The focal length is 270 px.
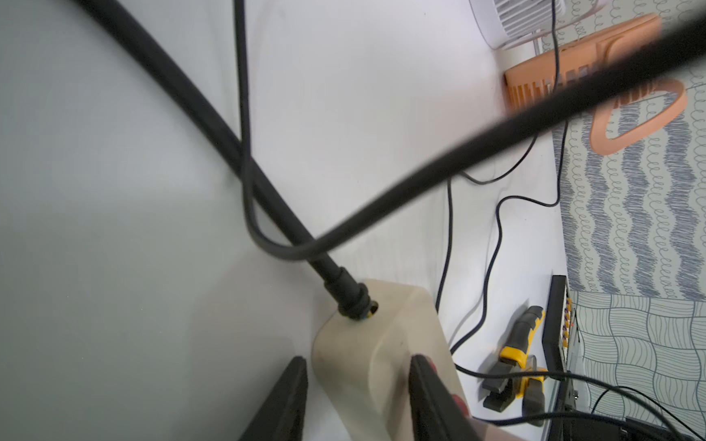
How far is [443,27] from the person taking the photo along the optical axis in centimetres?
20.5

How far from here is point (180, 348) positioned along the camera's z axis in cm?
7.3

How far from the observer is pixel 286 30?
0.101 m

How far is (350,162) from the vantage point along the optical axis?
0.121 m

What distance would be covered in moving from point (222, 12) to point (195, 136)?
0.127 feet

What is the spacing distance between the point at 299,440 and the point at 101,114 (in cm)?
9.8

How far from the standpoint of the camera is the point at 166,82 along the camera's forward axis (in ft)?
0.227

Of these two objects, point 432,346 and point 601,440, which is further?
point 601,440

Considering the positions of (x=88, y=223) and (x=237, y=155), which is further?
(x=237, y=155)

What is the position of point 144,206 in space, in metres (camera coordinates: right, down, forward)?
(-0.051, -0.003, 0.068)

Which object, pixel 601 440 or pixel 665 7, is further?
pixel 665 7

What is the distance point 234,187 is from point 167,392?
2.11 inches

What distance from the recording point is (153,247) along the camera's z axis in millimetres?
70

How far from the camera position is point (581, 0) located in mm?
529

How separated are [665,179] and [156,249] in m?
0.755

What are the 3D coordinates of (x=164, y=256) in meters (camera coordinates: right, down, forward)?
(-0.048, 0.009, 0.071)

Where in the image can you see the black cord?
(345, 291)

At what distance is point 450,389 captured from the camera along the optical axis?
0.384 ft
